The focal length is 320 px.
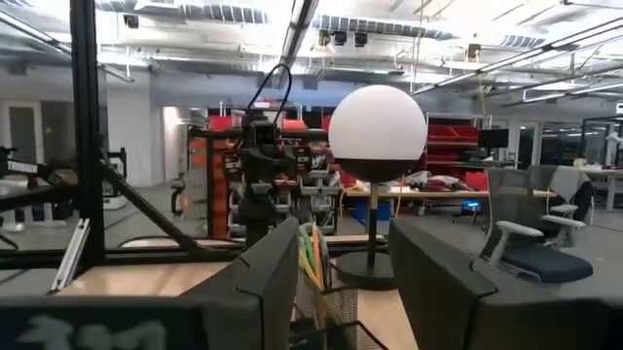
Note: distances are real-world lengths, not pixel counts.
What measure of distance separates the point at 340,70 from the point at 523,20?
2.547 meters

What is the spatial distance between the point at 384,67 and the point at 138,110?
4133mm

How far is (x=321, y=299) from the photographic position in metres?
0.392

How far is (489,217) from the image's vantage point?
7.267ft

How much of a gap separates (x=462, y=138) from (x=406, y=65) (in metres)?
1.713

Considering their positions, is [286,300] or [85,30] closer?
[286,300]

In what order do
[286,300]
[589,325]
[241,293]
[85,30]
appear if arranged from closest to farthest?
[589,325] → [241,293] → [286,300] → [85,30]

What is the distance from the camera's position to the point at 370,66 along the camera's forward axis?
486.7 centimetres

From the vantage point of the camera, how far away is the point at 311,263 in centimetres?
44.8

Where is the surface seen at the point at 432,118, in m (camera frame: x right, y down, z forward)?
(1.959, -0.951, 5.111)

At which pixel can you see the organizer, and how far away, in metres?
(336, 311), 0.395 metres

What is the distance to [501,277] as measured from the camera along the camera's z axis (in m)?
0.064

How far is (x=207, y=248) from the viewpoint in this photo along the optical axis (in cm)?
73.8

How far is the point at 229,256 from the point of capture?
2.407 feet

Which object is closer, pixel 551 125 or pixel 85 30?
pixel 85 30

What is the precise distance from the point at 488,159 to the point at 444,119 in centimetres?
146.7

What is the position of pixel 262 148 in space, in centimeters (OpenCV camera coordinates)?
(-10.1, -5.7, 63.3)

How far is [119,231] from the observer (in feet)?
11.845
